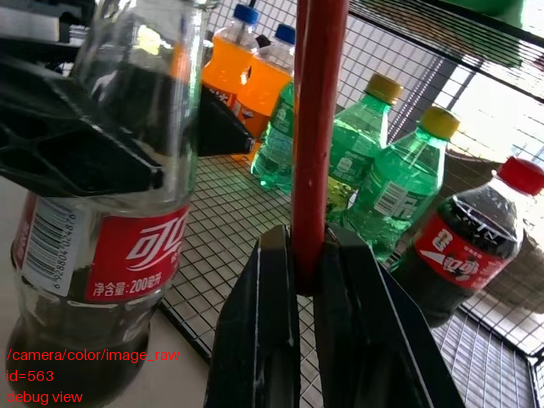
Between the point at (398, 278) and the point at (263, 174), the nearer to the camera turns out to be the point at (398, 278).
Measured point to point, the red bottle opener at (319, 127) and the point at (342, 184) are 26.2 cm apart.
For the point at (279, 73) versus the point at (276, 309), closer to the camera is the point at (276, 309).
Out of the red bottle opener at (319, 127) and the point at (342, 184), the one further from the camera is the point at (342, 184).
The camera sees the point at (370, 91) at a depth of 30.8 cm.
